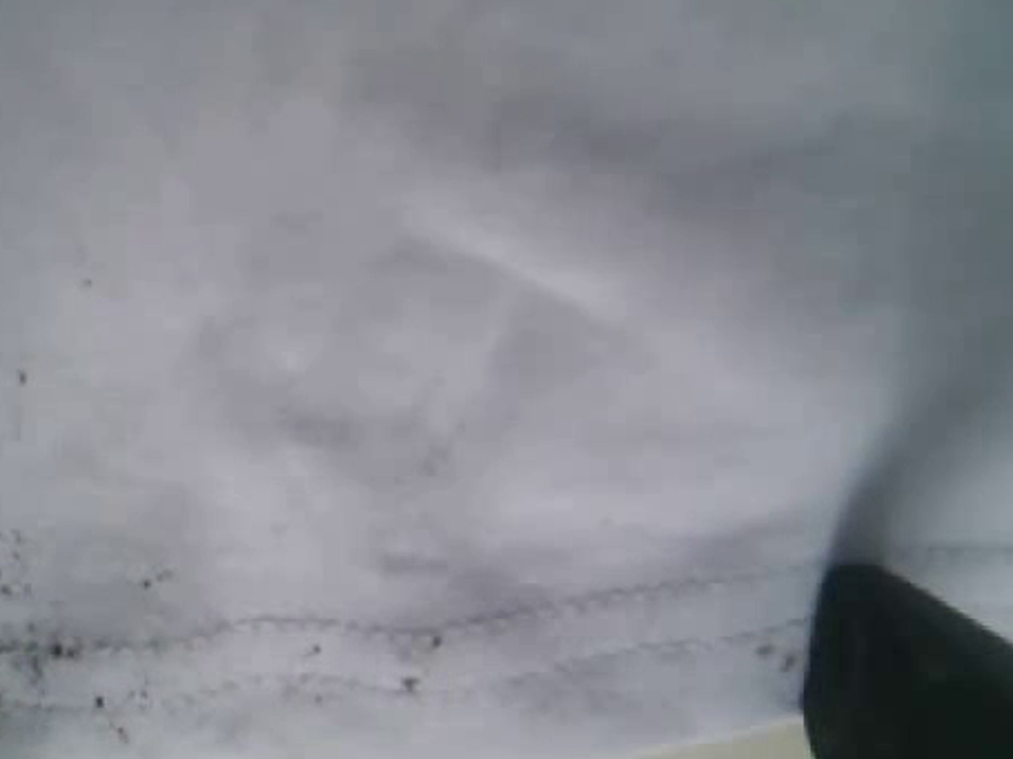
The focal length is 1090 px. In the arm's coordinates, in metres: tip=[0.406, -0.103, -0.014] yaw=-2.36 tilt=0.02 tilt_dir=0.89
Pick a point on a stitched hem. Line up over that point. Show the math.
Stitched hem: pixel (379, 655)
Going straight down, the gripper lands at: (387, 616)
Offset right in the picture: about -0.001 m
Offset up in the picture: about -0.005 m
Picture right, in the arm's axes = (cos(yaw), sin(yaw)) = (cos(-2.36), sin(-2.36)) = (-0.710, -0.704)
Picture up, in the arm's axes = (-sin(yaw), cos(yaw)) = (0.704, -0.710)
Move = offset right * picture right + offset up * picture up = -0.001 * (-0.710, -0.704) + (-0.005) * (0.704, -0.710) = (-0.003, 0.004) m
Target = tip + move = (0.406, -0.103) + (-0.003, 0.004) = (0.403, -0.099) m
Length of the move = sqrt((-0.003)^2 + 0.004^2) = 0.005 m
Lined up already (within 0.02 m)? 0.005 < 0.02, so yes
